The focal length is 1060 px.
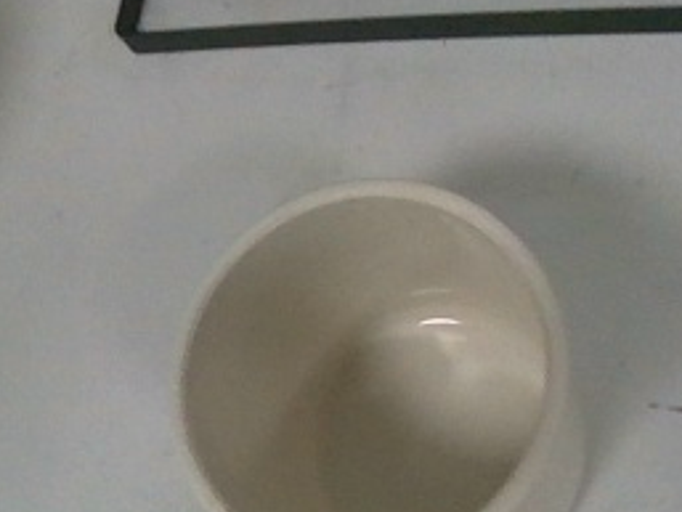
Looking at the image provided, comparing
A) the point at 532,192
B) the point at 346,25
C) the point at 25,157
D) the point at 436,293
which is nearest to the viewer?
the point at 436,293

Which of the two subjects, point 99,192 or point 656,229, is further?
point 99,192

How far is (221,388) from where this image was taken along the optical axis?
265mm

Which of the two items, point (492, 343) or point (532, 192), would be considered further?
point (532, 192)

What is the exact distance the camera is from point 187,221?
0.376m

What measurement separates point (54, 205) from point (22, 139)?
0.125ft

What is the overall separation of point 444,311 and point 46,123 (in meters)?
0.191

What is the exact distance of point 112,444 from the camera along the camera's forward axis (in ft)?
1.155

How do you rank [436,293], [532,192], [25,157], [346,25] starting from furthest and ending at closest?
[25,157], [346,25], [532,192], [436,293]

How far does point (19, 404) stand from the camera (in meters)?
0.369

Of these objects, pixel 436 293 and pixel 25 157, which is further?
pixel 25 157

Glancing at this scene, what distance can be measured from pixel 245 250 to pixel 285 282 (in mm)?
22

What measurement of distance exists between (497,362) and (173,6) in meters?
0.196

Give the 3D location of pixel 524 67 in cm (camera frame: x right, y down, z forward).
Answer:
(6.0, -6.3, 36.0)

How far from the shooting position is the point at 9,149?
41.7 centimetres

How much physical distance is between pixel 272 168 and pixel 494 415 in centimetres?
12.2

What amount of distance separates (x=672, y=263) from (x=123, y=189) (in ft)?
0.635

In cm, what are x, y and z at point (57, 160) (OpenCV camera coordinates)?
(-11.1, -3.7, 40.6)

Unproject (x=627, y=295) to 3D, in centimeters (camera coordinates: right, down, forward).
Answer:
(8.4, 1.2, 32.1)

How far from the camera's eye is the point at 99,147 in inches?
15.84

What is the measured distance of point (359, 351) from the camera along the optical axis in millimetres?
324

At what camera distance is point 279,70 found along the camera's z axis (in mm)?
389

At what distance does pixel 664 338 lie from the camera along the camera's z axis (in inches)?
12.32
